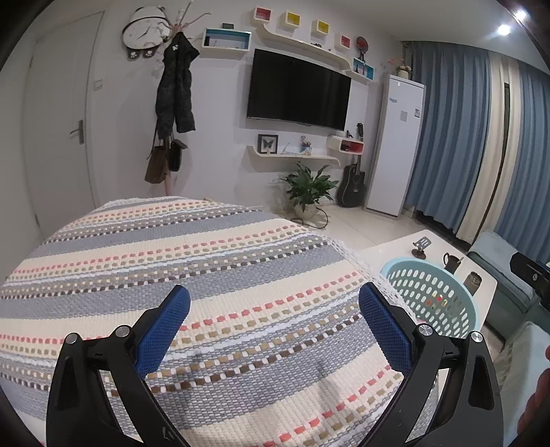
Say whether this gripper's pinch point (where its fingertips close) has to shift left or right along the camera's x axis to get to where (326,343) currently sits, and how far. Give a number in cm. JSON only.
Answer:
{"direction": "right", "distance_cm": 4.9}

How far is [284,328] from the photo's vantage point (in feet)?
0.622

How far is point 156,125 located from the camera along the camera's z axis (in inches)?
40.69

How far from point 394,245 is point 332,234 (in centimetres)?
86.9

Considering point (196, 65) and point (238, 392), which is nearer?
point (238, 392)

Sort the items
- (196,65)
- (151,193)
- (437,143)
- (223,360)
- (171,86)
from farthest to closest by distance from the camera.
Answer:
1. (437,143)
2. (151,193)
3. (196,65)
4. (171,86)
5. (223,360)

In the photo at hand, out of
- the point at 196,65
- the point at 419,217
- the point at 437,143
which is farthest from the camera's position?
the point at 419,217

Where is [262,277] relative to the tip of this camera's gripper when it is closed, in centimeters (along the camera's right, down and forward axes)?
(-1.5, 2.5, 11.8)

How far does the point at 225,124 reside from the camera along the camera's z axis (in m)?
1.562

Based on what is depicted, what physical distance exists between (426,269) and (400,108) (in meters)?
2.252

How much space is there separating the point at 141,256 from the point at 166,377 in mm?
171

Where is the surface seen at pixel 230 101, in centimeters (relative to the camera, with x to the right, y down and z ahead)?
(-36.7, -102.2, 148.2)

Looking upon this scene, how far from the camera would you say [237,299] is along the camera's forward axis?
21.3 cm

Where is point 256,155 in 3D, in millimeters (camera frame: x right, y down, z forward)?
(-169, -643, 1817)

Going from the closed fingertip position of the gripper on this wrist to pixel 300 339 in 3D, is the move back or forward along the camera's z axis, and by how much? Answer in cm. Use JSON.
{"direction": "forward", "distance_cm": 4.8}

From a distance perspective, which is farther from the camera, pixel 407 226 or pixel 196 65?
pixel 407 226

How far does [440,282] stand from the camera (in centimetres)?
40.4

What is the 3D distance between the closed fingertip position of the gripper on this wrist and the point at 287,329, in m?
0.088

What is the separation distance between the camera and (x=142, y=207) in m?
0.342

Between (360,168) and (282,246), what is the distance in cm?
250.3

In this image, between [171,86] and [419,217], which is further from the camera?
[419,217]

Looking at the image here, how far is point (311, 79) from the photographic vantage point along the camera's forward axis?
1594mm

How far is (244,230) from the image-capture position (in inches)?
12.98

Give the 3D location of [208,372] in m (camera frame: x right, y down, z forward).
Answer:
(-0.054, 0.119, 0.138)

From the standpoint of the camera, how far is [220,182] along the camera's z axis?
1.788 meters

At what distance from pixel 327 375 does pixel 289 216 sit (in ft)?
6.381

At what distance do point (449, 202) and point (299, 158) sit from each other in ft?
6.166
